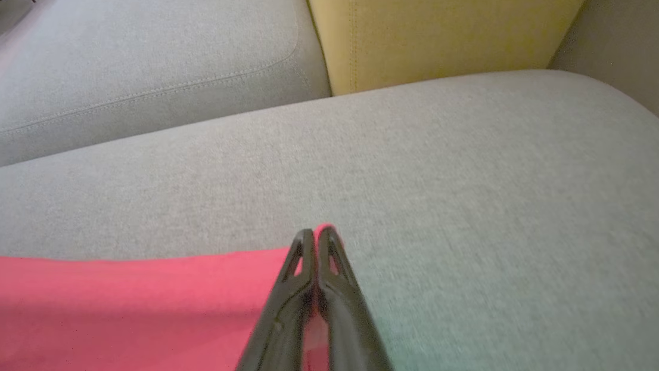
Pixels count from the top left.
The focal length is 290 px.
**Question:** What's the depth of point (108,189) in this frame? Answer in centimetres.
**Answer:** The depth is 24.6 cm.

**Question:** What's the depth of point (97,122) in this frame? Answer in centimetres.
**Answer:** The depth is 40.6 cm.

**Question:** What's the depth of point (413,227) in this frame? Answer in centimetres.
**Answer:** The depth is 20.2 cm.

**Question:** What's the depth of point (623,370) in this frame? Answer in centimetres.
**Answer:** The depth is 14.8 cm.

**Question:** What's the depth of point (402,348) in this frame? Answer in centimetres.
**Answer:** The depth is 15.7 cm.

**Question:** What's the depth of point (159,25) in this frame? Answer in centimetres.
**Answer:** The depth is 45.2 cm.

